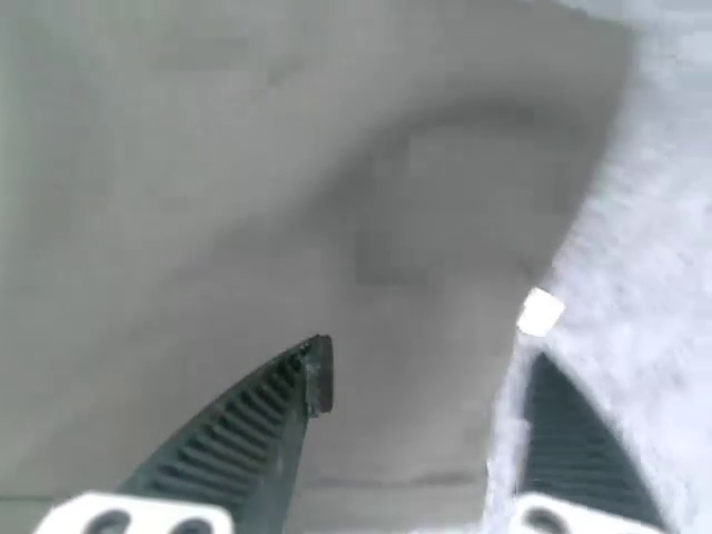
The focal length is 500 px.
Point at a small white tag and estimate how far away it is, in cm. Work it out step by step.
Position in the image: (541, 312)
Edge pixels: (528, 335), (550, 295)
Size in the image = √((550 - 528)² + (335 - 295)²) = 46 px
Actual size ≈ 1.6 cm
Depth = focal length × actual size / size in the image = 500 × 1.6 / 46 = 17.4 cm
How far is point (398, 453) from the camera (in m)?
0.189
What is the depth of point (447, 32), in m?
0.145
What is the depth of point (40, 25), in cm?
13.4
